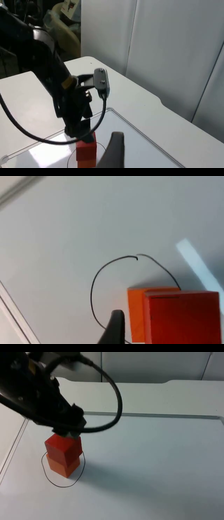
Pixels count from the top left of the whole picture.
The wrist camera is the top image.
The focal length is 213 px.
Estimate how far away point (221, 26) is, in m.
0.671
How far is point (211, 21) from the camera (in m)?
0.689
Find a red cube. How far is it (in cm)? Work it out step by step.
Location: (86, 147)
Opposite edges: (76, 146), (96, 146)
Size in pixels = 96 − 76 = 20 px
Real size ≈ 4.8 cm
Distance from the camera = focal length × real size / size in pixels = 213 × 4.8 / 20 = 51.1 cm
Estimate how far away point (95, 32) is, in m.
1.157
